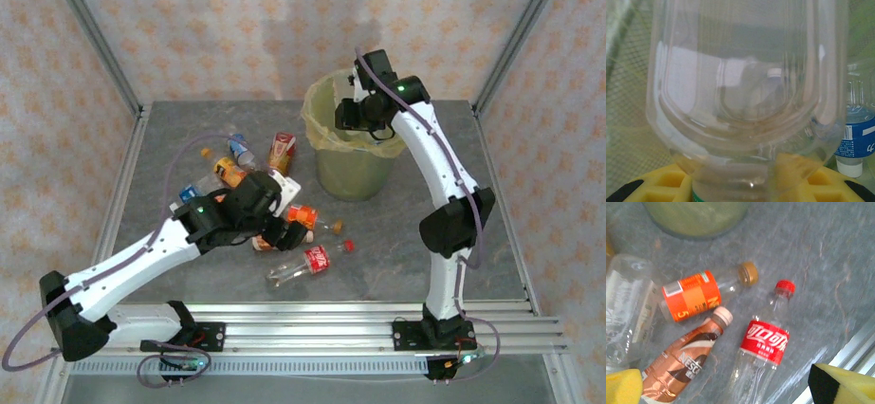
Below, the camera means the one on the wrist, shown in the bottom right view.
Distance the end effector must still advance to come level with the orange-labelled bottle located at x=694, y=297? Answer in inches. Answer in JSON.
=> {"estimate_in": 7}
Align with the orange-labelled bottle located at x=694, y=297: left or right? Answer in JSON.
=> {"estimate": "left"}
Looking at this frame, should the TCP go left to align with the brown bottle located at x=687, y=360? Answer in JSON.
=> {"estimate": true}
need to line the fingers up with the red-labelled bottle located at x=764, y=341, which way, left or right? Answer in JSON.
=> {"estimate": "right"}
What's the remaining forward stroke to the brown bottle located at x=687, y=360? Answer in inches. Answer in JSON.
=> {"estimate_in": 5}
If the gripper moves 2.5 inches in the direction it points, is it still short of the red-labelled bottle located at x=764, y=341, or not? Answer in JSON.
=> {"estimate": true}
